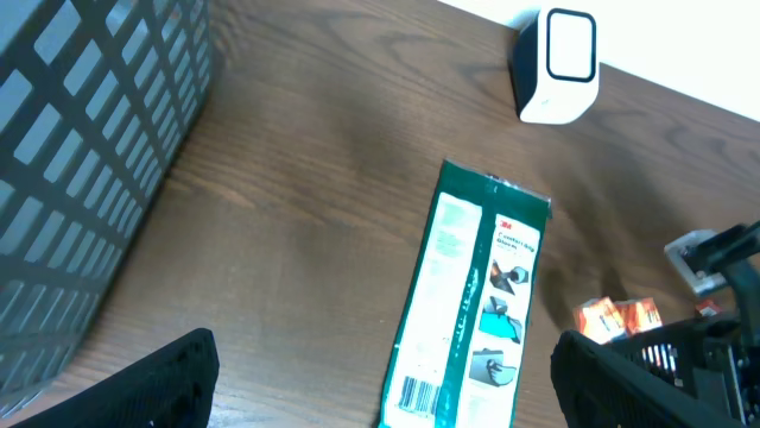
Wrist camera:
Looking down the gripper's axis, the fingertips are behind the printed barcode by 0.18 metres.
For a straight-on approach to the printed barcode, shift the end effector 0.03 metres right and 0.24 metres down.
